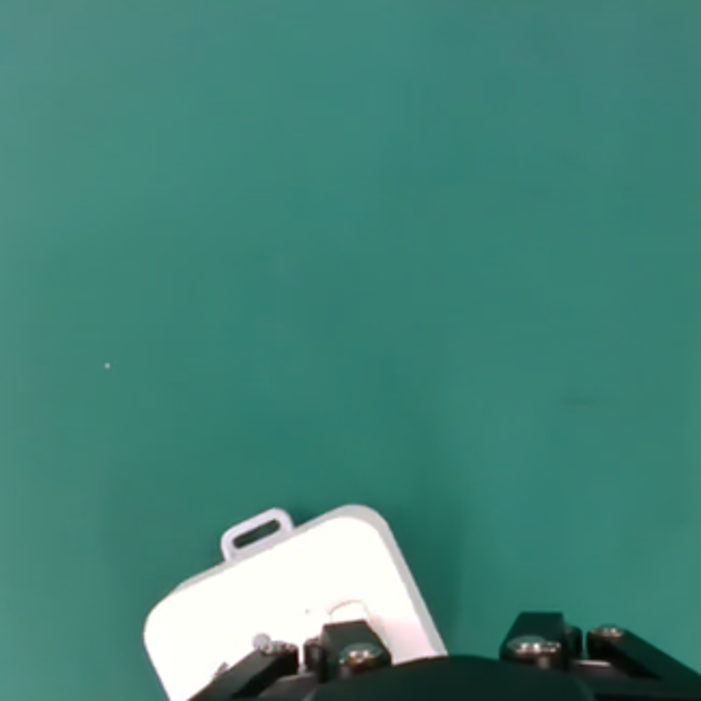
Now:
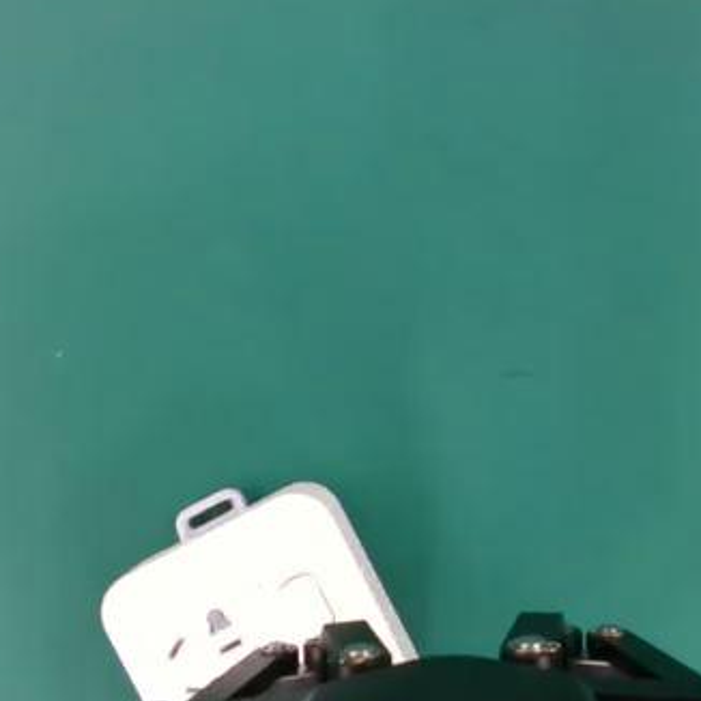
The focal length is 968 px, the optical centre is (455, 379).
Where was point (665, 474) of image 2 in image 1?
out of view
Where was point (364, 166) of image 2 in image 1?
[420, 182]
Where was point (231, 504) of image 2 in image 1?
[277, 524]
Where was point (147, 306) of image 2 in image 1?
[195, 319]
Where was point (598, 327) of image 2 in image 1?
[656, 352]
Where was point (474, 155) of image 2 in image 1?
[532, 173]
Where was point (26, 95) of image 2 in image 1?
[79, 102]
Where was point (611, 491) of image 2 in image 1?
[666, 520]
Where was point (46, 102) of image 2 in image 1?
[98, 109]
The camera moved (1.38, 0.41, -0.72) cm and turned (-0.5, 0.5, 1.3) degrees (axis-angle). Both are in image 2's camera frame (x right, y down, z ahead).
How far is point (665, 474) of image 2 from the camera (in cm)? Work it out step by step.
In image 1: out of view, so can't triangulate
Estimated depth ≈ 31.4 cm
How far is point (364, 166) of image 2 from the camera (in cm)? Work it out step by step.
In image 1: (420, 182)
Lens distortion: small
With the camera's turn undone = (420, 182) rotated by (0.5, -0.5, -1.3) degrees = (407, 174)
Shift in x = 407 − 364 = 43 px
Pixels from centre = 407 − 455 = -48 px
Depth = (focal length × move right − pixels from centre × move ahead) / shift = (968 × 1.38 − (-48) × (-0.72)) / 43 = (1335.84 − 34.56) / 43 = 1301.28 / 43 = 30.3 cm
